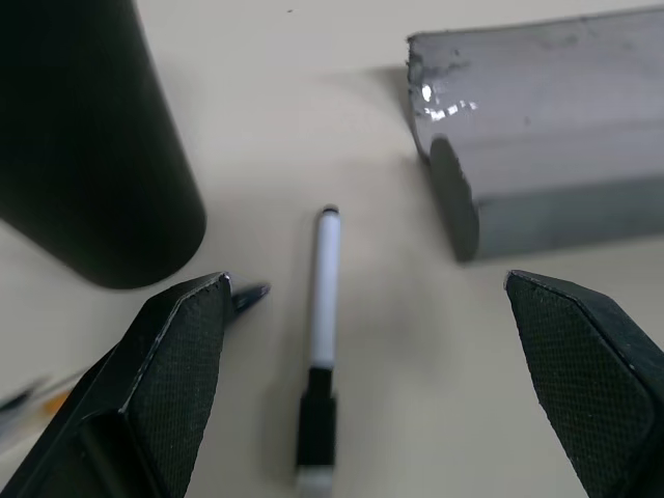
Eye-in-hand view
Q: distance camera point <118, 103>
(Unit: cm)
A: The camera is 11.2 centimetres from point <118, 103>.
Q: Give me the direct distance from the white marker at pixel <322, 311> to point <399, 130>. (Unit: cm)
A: The distance is about 11.2 centimetres.
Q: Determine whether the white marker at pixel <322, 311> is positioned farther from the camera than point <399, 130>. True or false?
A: False
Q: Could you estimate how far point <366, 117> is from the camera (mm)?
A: Around 225 millimetres.
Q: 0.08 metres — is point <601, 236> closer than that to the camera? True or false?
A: False
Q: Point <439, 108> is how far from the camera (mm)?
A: I'd say 224 millimetres.
